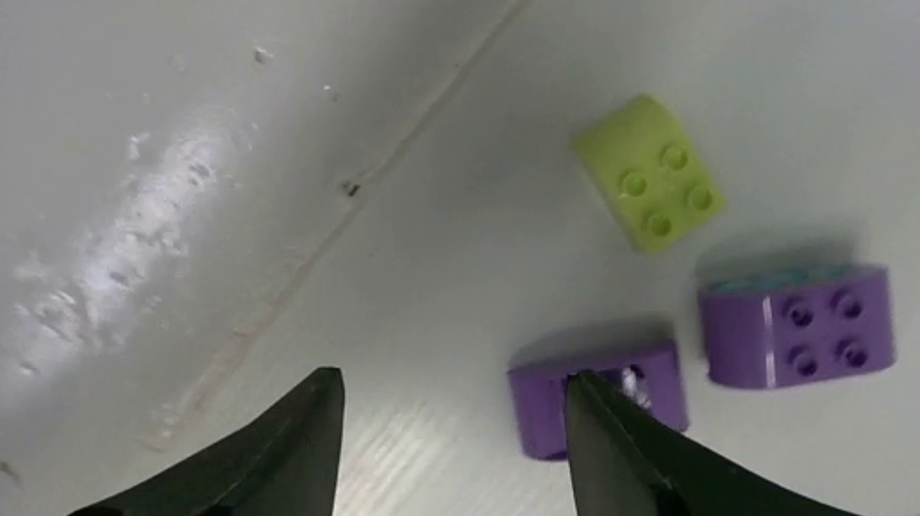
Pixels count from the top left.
distance the purple brick at [811, 325] to the lime-yellow brick at [649, 170] (cm) = 7.1
the lime-yellow brick at [649, 170] grip opening (cm) = 3.3
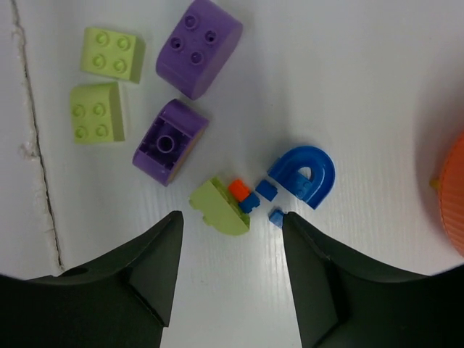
distance the purple brick at [201, 43] to the blue arch at [312, 190] (cm) = 13.1
the blue arch at [312, 190] grip opening (cm) = 4.5
